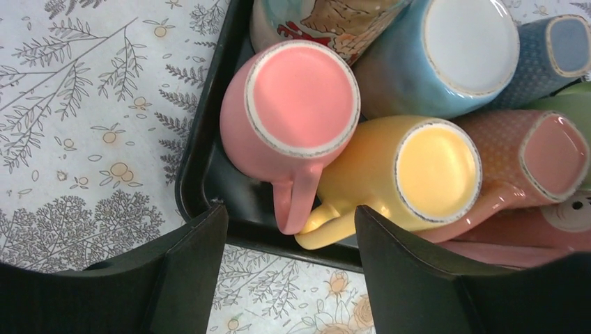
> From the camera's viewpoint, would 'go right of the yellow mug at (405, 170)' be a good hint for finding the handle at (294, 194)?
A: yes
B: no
B
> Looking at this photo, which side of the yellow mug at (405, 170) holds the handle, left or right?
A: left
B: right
A
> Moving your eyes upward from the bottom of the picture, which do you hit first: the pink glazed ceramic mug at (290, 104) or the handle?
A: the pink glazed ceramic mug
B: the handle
B
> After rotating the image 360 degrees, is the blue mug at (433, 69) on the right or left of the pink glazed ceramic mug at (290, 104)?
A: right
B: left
A
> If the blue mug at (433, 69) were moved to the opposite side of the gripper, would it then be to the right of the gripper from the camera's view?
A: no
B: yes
A
